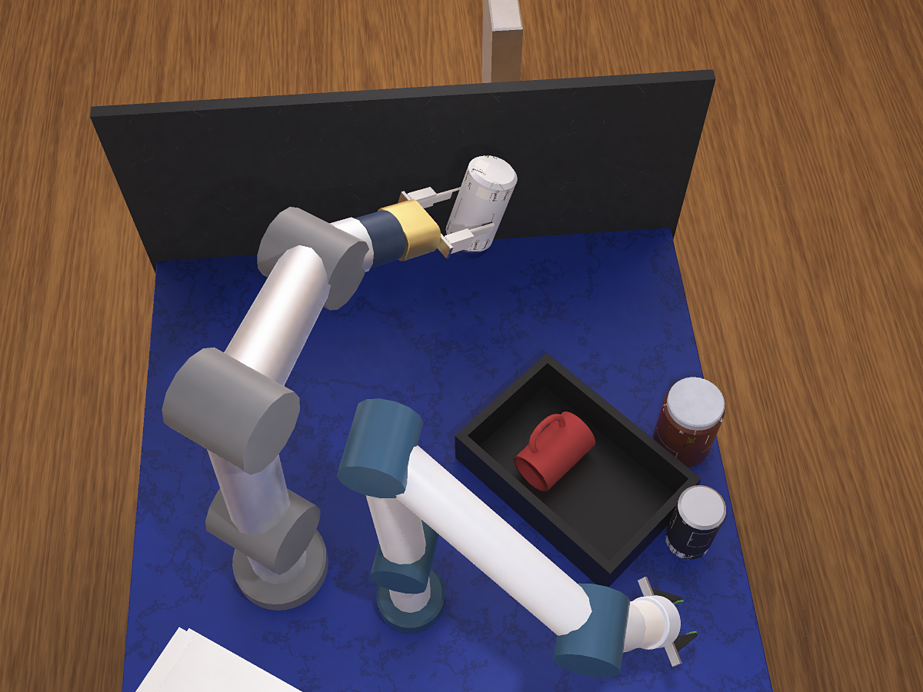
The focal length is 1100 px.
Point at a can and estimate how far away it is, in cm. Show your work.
Position in the image: (694, 522)
Edge pixels: (673, 511), (716, 533)
Size in the image = √((716 − 673)² + (533 − 511)²) = 48 px
True size ≈ 6.3 cm
Distance = focal length × true size / size in the image = 1100 × 6.3 / 48 = 144.4 cm
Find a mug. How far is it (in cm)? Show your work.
Position in the image: (554, 450)
Edge pixels: (523, 477), (581, 420)
Size in the image = √((581 − 523)² + (477 − 420)²) = 81 px
True size ≈ 12.5 cm
Distance = focal length × true size / size in the image = 1100 × 12.5 / 81 = 169.8 cm
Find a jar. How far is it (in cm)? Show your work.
Position in the image: (481, 201)
Edge pixels: (457, 198), (502, 216)
Size in the image = √((502 − 457)² + (216 − 198)²) = 48 px
True size ≈ 7.1 cm
Distance = focal length × true size / size in the image = 1100 × 7.1 / 48 = 162.7 cm
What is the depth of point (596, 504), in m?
1.641
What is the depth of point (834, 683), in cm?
219.6
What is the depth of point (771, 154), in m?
2.914
